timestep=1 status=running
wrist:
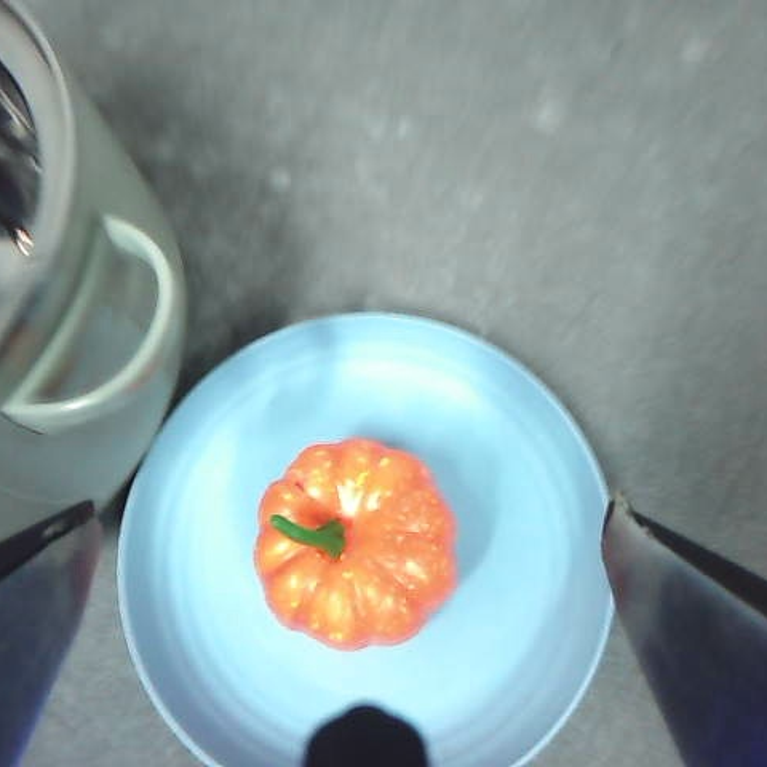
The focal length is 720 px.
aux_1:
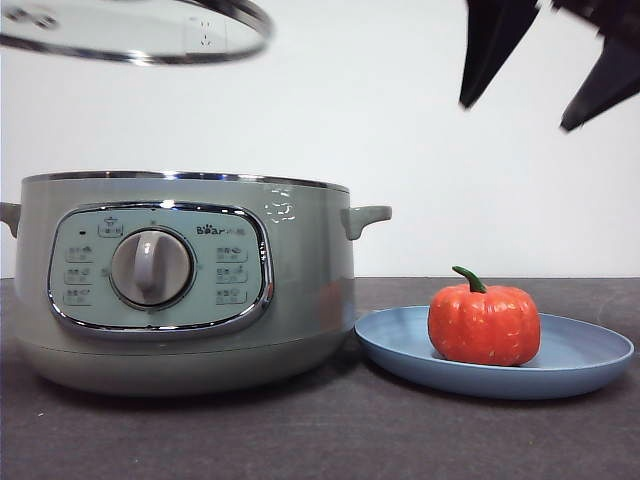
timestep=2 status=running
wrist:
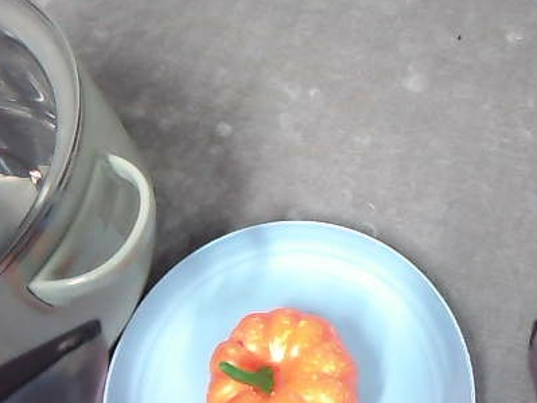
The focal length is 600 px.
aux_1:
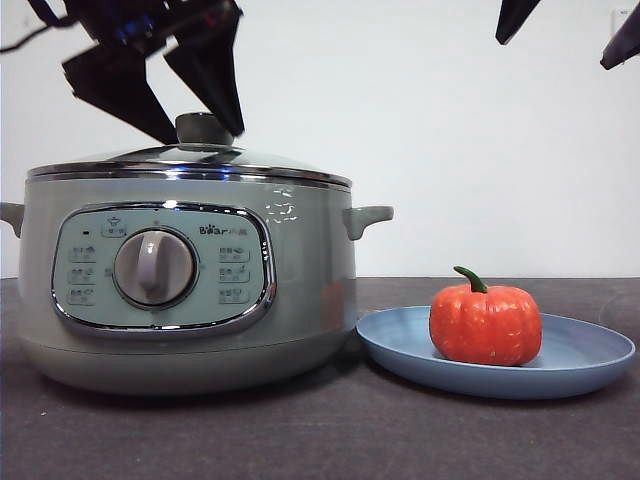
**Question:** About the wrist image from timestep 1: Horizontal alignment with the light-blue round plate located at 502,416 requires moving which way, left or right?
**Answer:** Right

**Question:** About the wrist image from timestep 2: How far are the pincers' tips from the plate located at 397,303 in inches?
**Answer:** 9.4 inches

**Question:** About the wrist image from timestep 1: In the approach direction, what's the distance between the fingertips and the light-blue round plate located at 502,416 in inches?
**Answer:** 7.1 inches

